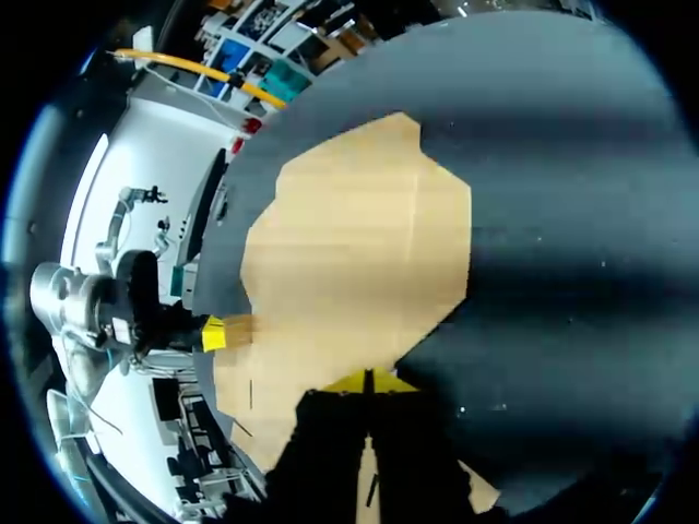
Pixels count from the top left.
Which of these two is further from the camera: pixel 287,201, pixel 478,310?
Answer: Pixel 287,201
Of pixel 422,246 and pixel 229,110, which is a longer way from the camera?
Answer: Pixel 229,110
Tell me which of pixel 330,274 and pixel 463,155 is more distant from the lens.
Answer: Pixel 330,274
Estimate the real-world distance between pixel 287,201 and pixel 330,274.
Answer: Approximately 12.0 cm
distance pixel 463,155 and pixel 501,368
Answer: Approximately 12.3 cm
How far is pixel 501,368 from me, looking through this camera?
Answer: Approximately 9.0 cm
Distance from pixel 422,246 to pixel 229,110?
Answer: Approximately 376.2 cm
